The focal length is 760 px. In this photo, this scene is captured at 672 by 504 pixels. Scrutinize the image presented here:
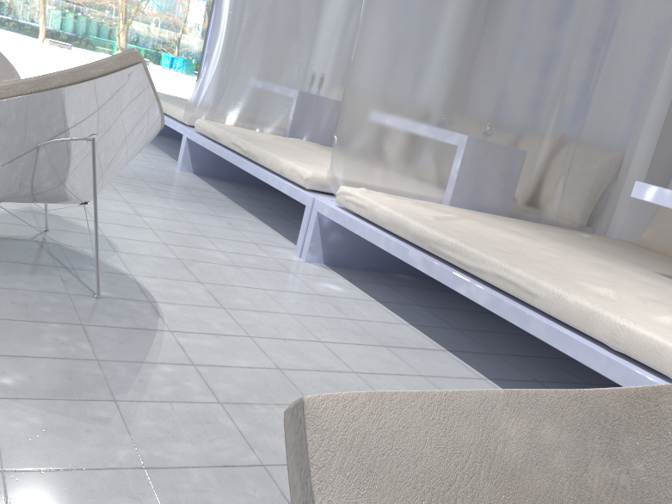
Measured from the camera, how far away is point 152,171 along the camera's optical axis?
203 inches

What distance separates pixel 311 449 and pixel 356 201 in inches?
101

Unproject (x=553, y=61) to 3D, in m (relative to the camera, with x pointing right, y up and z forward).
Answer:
(1.14, 0.99, 3.97)

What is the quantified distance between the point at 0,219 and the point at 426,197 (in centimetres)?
196

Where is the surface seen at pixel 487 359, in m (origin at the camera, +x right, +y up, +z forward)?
(0.55, -0.39, 2.76)

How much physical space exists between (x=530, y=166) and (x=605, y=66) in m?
0.68

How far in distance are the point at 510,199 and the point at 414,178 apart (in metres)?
0.63

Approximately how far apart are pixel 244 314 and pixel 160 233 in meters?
1.03

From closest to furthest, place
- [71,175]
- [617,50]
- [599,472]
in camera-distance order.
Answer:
[599,472] → [71,175] → [617,50]

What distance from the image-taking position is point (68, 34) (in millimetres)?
9220

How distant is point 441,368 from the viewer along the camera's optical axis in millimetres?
2520

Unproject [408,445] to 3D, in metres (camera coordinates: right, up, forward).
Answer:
(0.08, -0.21, 0.81)

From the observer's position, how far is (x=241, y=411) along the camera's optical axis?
5.99 ft

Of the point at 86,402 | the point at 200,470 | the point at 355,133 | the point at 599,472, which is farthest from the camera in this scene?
the point at 355,133

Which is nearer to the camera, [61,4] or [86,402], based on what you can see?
[86,402]

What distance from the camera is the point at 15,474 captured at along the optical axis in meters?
1.35

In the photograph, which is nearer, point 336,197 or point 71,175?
point 71,175

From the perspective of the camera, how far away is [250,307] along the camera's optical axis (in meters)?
2.67

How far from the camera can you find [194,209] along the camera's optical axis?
4.21 meters

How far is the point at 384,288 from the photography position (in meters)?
3.46

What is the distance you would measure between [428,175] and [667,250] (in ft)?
4.47

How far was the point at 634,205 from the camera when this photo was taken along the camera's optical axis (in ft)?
14.6
